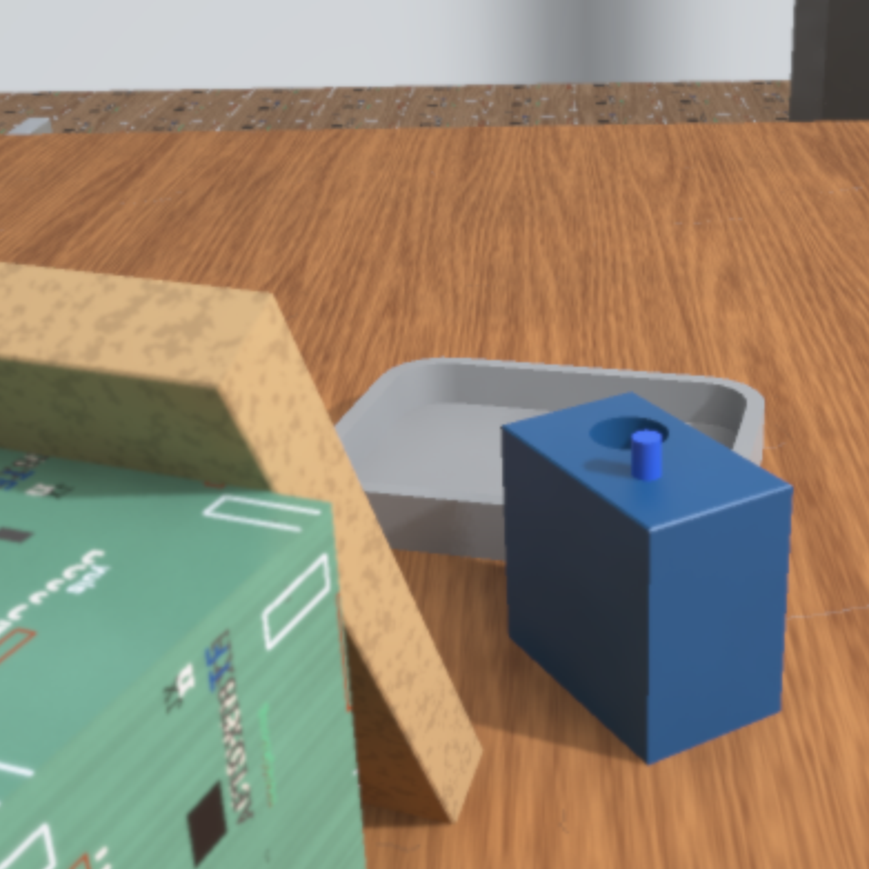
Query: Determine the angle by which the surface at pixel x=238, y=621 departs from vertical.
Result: about 0 degrees
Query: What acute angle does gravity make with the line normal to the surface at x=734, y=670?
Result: about 90 degrees
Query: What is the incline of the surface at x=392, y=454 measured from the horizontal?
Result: about 0 degrees
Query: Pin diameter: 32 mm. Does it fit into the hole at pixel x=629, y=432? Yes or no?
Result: no
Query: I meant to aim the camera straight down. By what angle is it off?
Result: about 66 degrees
